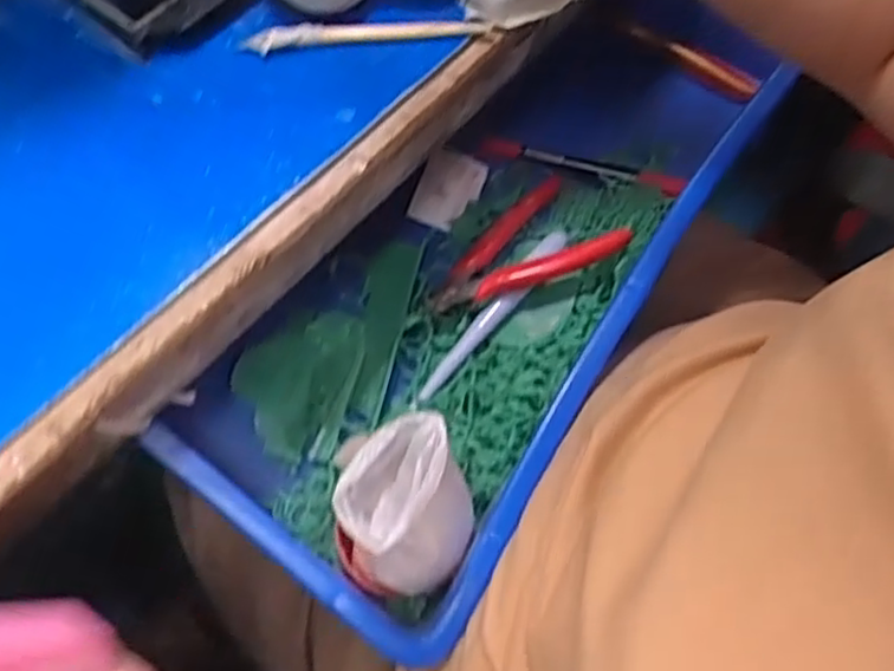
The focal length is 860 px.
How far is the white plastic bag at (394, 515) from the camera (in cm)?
38.6
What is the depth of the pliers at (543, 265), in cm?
49.4
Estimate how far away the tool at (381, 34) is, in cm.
40.7
